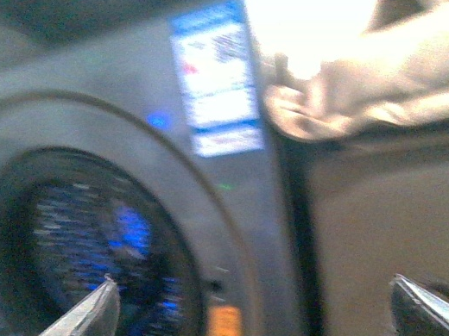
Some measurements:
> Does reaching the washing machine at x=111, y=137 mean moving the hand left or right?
left
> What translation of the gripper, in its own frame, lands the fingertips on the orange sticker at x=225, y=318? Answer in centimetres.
right 0.2, down 24.1, forward 20.8
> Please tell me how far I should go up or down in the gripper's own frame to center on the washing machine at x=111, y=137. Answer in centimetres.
down 4.9
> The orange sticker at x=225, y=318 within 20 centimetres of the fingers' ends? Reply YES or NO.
NO
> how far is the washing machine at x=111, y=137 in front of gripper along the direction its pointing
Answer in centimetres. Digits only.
28.8
